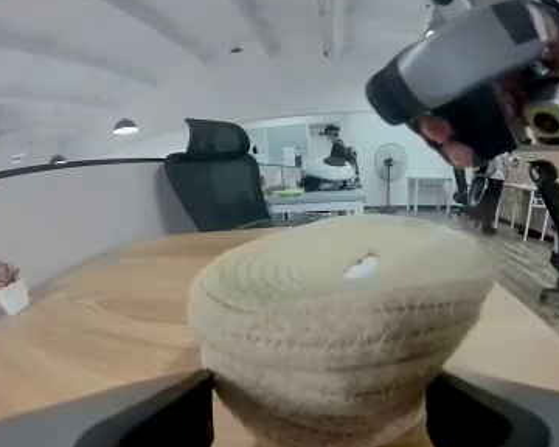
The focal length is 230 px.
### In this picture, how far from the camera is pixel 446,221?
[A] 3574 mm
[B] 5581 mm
A

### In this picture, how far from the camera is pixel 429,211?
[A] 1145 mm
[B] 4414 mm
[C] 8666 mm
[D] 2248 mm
B

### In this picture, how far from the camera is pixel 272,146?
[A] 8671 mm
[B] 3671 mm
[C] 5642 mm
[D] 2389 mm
C

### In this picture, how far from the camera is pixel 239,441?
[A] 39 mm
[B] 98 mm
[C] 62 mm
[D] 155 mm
B

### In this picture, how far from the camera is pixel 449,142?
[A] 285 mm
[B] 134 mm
B

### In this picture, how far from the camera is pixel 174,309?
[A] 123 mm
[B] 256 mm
B

